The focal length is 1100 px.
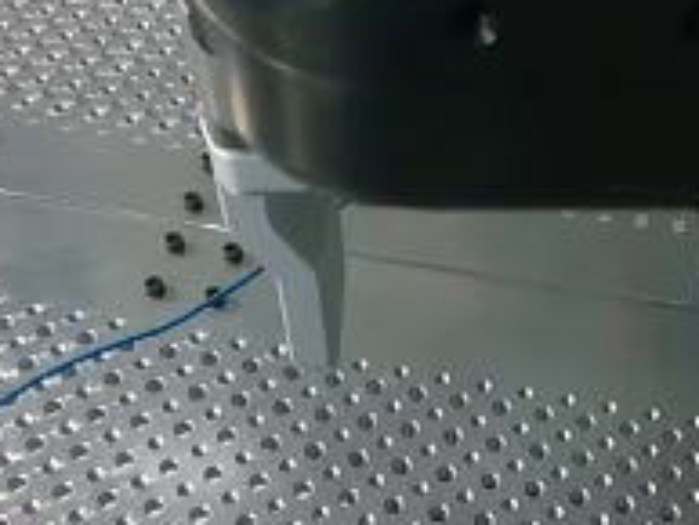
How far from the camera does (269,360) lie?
0.52 m

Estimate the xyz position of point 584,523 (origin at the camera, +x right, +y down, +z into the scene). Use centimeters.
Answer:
(10.2, 11.3, 46.6)

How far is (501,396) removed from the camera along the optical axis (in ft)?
1.67

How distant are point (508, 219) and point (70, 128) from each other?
0.25 metres

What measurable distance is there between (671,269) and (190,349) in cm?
24.8

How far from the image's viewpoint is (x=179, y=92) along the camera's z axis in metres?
0.65

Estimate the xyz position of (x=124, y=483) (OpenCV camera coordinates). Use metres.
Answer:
(-0.097, 0.096, 0.483)

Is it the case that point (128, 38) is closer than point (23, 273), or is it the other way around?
point (23, 273)

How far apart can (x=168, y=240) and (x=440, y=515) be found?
203mm

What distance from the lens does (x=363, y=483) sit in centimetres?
48.0

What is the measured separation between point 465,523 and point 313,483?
0.07m

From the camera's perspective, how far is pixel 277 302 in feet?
1.79

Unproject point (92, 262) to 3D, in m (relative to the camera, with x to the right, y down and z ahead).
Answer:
(-0.128, 0.000, 0.565)

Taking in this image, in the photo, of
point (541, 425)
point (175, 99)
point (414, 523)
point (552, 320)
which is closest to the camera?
point (414, 523)

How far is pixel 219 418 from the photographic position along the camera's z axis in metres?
0.50

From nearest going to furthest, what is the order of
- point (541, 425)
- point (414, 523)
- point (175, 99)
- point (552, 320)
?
point (414, 523)
point (541, 425)
point (552, 320)
point (175, 99)

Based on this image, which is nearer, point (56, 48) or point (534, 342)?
point (534, 342)

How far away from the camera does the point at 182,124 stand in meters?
0.63

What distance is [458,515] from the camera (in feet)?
1.54

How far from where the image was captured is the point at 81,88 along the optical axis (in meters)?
0.65

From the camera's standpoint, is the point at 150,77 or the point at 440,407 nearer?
the point at 440,407

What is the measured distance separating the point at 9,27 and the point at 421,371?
347mm

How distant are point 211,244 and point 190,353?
0.07 metres
